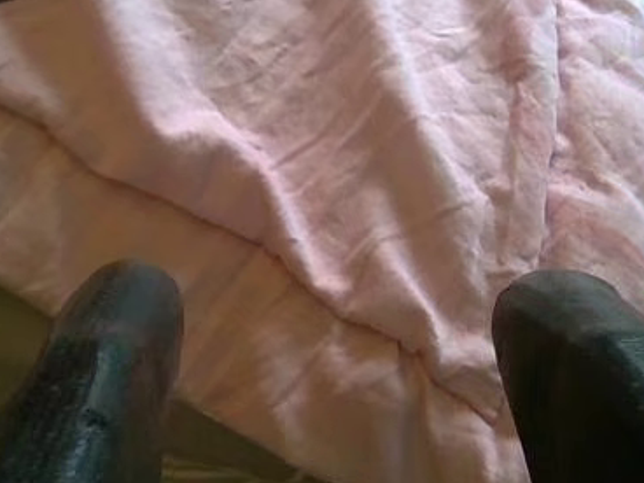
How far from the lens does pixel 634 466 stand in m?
0.066

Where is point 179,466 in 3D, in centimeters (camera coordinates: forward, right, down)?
(29.4, -6.0, 9.5)

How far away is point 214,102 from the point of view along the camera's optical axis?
0.249 meters

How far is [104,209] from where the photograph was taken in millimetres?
236

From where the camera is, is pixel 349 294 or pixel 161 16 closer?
pixel 349 294

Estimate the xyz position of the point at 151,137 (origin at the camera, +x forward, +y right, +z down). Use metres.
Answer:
(0.227, -0.055, -0.033)

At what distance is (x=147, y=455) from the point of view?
78mm

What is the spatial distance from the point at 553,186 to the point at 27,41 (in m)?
0.186

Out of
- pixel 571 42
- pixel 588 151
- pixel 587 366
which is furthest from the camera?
pixel 571 42

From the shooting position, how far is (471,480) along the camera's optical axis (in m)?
0.214

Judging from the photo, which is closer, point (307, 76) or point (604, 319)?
point (604, 319)

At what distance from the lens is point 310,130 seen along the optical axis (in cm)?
25.0

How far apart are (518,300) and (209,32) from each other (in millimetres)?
193

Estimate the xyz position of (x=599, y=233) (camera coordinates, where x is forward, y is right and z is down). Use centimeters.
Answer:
(23.5, 9.0, -0.2)

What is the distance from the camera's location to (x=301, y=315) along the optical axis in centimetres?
23.0

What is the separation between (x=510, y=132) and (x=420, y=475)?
0.395ft

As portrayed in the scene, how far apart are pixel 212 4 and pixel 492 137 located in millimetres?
112

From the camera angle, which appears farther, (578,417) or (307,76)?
(307,76)

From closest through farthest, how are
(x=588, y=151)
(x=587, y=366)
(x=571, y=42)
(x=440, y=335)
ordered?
(x=587, y=366) → (x=440, y=335) → (x=588, y=151) → (x=571, y=42)

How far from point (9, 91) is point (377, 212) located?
0.422ft

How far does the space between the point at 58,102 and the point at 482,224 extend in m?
0.146

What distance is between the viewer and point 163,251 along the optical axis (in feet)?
0.773

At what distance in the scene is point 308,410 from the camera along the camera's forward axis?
228mm
